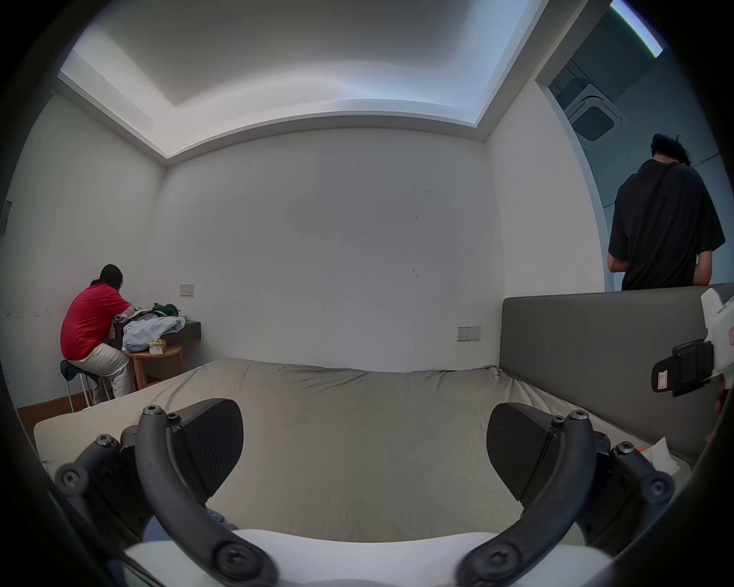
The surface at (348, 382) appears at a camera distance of 1.14 metres.
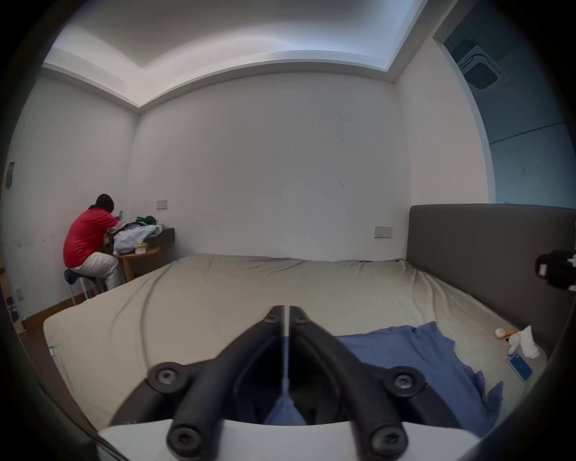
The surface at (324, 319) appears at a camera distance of 0.60 metres.
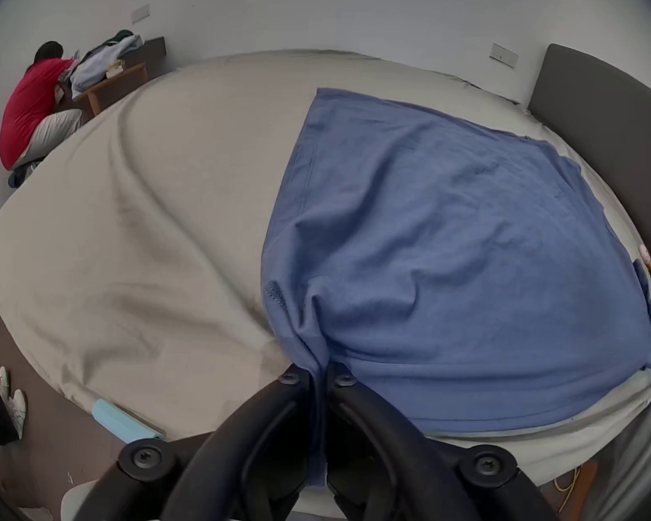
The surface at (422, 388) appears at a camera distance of 0.12 metres.
